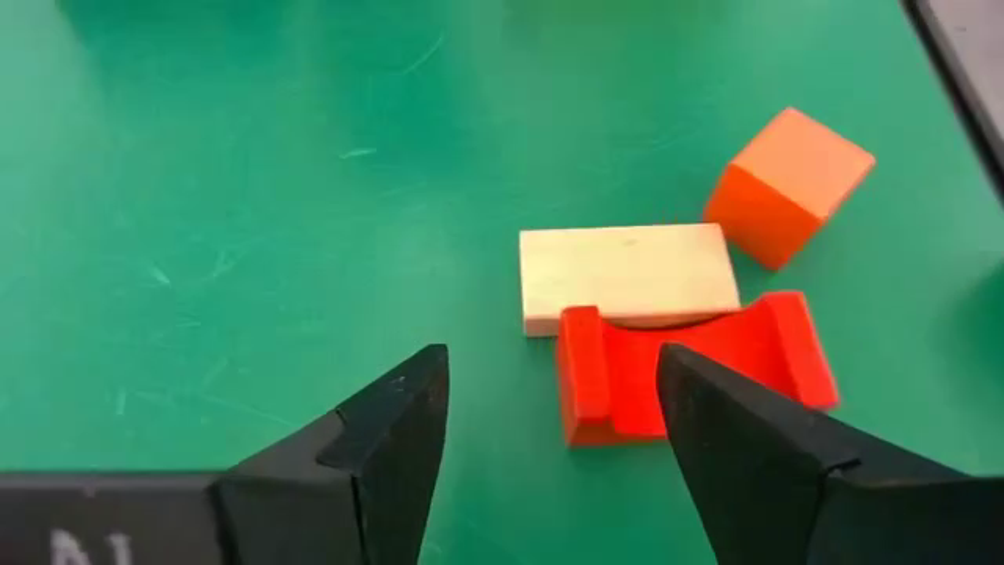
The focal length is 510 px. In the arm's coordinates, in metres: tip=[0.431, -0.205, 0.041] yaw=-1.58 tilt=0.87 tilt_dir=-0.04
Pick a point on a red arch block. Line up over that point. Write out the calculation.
Red arch block: at (634, 386)
Spot straight below the gripper: (539, 420)
Gap right in the image: about 0.024 m
Gap up in the image: about 0.005 m
Image right, in the arm's axes = (cos(yaw), sin(yaw)) = (cos(-1.58), sin(-1.58)) = (-0.009, -1.000)
Image up, in the arm's axes = (-sin(yaw), cos(yaw)) = (1.000, -0.009)
Move = gap right * image right + gap up * image up = 0.024 * (-0.009, -1.000) + 0.005 * (1.000, -0.009) = (0.005, -0.024) m
Goal = tip + move = (0.431, -0.205) + (0.005, -0.024) = (0.436, -0.229) m
Length of the move = sqrt(0.005^2 + (-0.024)^2) = 0.025 m
Lined up already (within 0.02 m)? 0.025 >= 0.02, so no
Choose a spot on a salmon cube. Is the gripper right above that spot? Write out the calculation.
Salmon cube: at (785, 187)
Spot straight below the gripper: (539, 420)
Gap right in the image: about 0.066 m
Gap up in the image: about 0.055 m
Image right, in the arm's axes = (cos(yaw), sin(yaw)) = (cos(-1.58), sin(-1.58)) = (-0.009, -1.000)
Image up, in the arm's axes = (-sin(yaw), cos(yaw)) = (1.000, -0.009)
Move = gap right * image right + gap up * image up = 0.066 * (-0.009, -1.000) + 0.055 * (1.000, -0.009) = (0.054, -0.066) m
Goal = tip + move = (0.431, -0.205) + (0.054, -0.066) = (0.485, -0.271) m
Length of the move = sqrt(0.054^2 + (-0.066)^2) = 0.085 m
Lined up (within 0.02 m)? 0.085 >= 0.02, so no
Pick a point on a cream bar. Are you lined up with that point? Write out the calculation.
Cream bar: at (628, 277)
Spot straight below the gripper: (539, 420)
Gap right in the image: about 0.025 m
Gap up in the image: about 0.035 m
Image right, in the arm's axes = (cos(yaw), sin(yaw)) = (cos(-1.58), sin(-1.58)) = (-0.009, -1.000)
Image up, in the arm's axes = (-sin(yaw), cos(yaw)) = (1.000, -0.009)
Move = gap right * image right + gap up * image up = 0.025 * (-0.009, -1.000) + 0.035 * (1.000, -0.009) = (0.035, -0.025) m
Goal = tip + move = (0.431, -0.205) + (0.035, -0.025) = (0.466, -0.230) m
Length of the move = sqrt(0.035^2 + (-0.025)^2) = 0.043 m
Lined up (within 0.02 m)? 0.043 >= 0.02, so no
